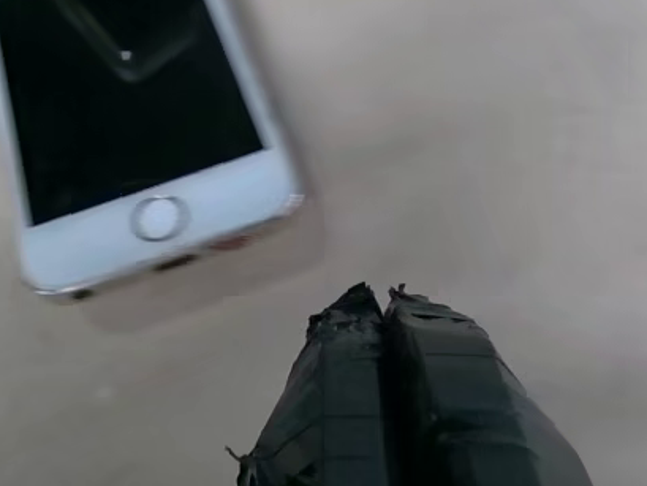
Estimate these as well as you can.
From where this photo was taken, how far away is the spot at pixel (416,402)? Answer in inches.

~2.6 inches.

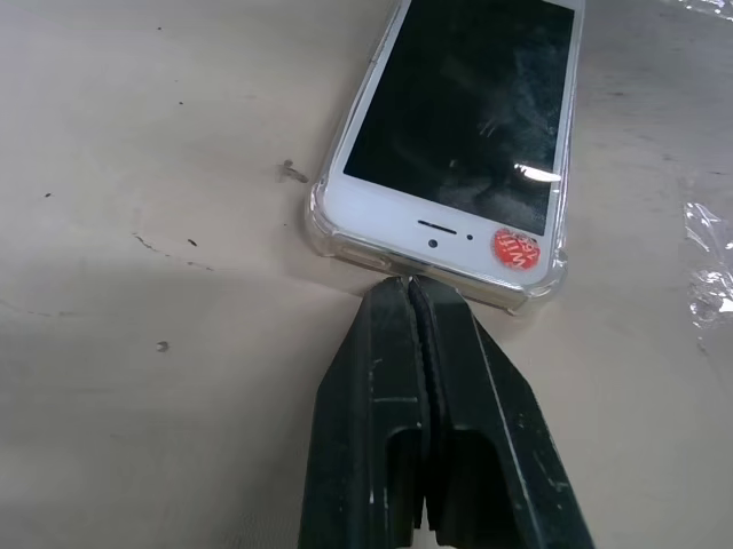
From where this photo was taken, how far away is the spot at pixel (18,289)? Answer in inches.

~3.5 inches.

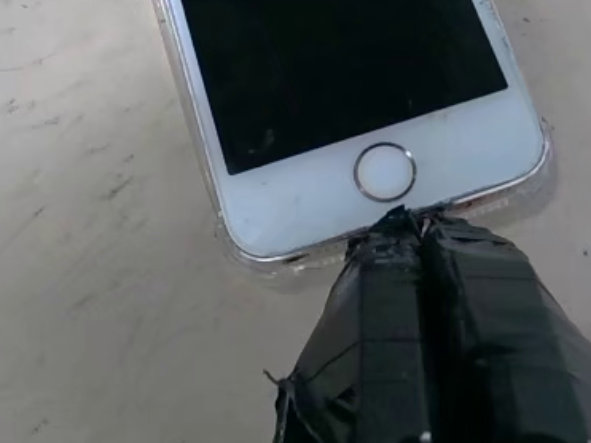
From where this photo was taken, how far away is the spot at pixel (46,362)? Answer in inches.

~4.5 inches.

